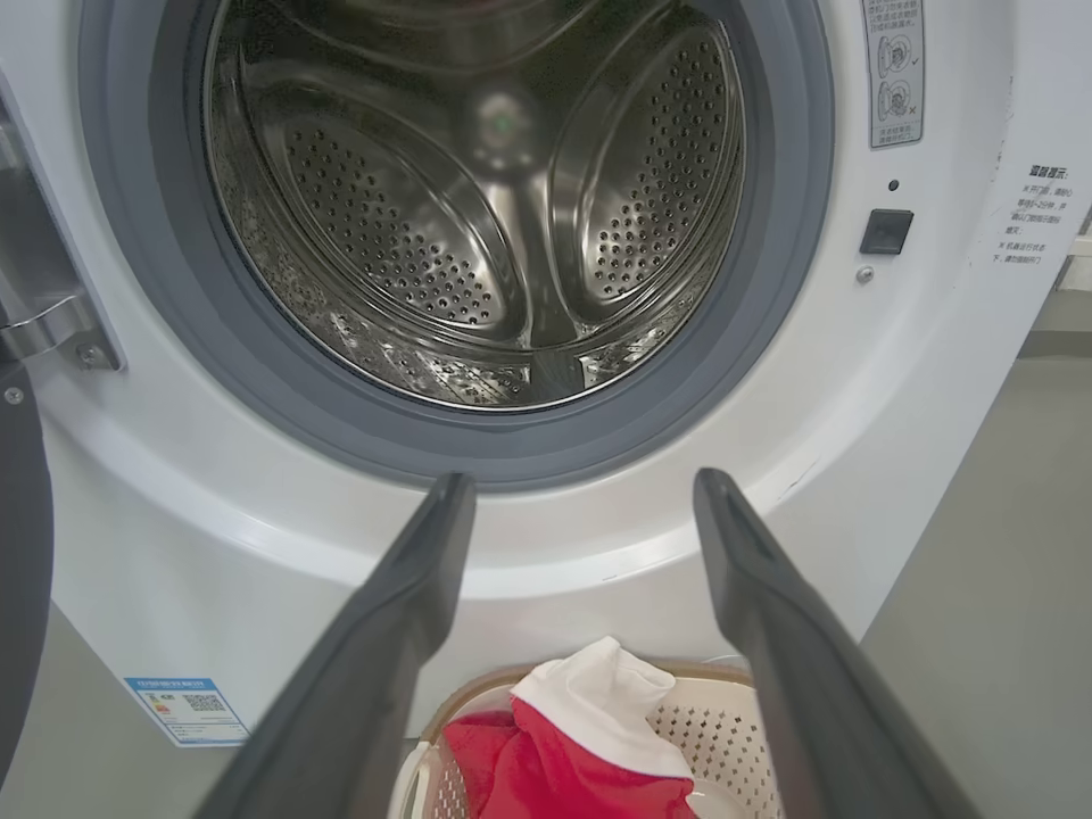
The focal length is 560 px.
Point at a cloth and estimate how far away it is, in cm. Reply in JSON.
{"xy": [564, 758], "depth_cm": 38.1}
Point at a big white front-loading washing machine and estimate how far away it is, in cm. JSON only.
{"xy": [575, 248], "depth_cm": 62.4}
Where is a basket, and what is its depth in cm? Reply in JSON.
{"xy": [705, 720], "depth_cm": 45.1}
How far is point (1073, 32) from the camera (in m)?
0.223
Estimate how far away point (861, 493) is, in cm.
36.4
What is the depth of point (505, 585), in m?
0.396
